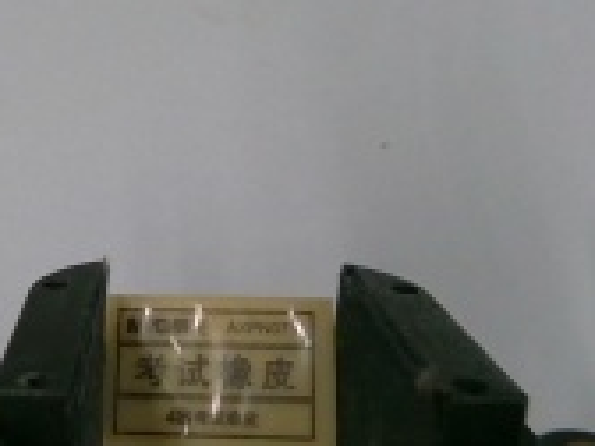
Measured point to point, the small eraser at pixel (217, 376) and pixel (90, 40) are 0.126 metres apart.
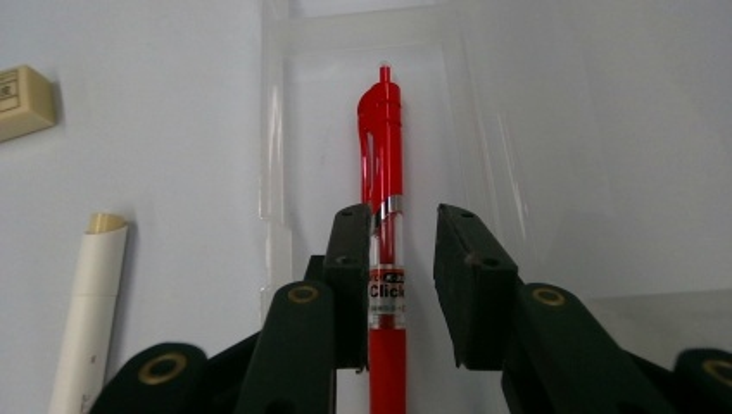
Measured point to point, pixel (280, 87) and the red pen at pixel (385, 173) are 0.060 metres apart.
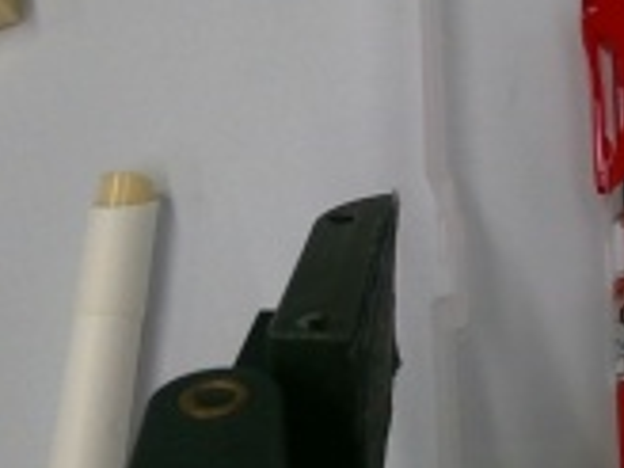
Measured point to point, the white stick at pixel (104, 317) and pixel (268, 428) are 0.099 metres apart.
